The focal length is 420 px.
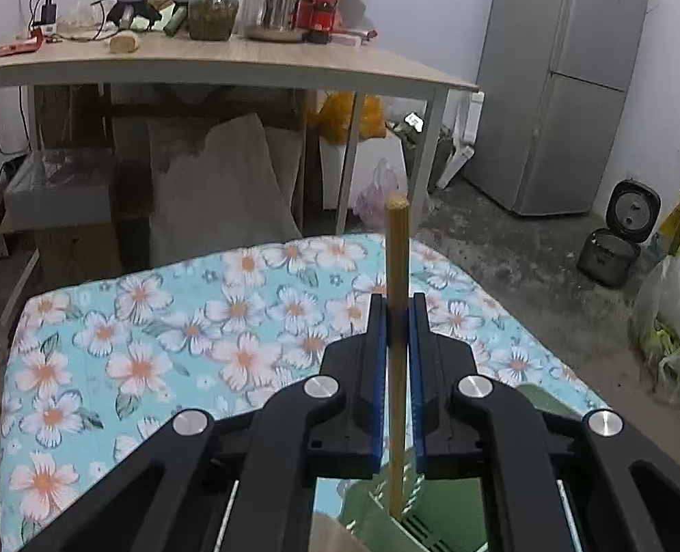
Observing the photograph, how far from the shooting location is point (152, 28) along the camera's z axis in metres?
0.963

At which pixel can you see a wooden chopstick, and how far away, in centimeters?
[396,248], 10.5 centimeters

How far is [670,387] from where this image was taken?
960 millimetres

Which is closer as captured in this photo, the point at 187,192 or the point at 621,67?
the point at 187,192

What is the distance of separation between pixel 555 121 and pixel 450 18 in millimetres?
816

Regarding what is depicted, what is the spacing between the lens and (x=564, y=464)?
66 millimetres

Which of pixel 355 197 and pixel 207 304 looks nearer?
pixel 207 304

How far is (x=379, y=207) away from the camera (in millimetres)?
1585

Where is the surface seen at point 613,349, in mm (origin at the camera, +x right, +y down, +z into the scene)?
(899, 287, 1187)

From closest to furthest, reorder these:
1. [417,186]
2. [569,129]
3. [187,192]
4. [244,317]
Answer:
[244,317]
[417,186]
[187,192]
[569,129]

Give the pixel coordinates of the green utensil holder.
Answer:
(430, 528)

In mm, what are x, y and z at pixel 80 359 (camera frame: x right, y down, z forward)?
(-263, 95, 362)

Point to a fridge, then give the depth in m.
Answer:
(573, 57), 1.474 m

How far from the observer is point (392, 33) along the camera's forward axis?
6.090ft

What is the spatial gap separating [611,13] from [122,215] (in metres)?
2.146

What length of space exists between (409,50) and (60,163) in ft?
5.737

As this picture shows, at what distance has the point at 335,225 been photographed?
1.521 m

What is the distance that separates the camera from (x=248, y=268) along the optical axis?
49.9 cm

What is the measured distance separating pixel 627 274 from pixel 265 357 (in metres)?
1.636

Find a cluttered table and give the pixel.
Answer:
(191, 70)

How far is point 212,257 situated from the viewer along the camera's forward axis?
1.635ft
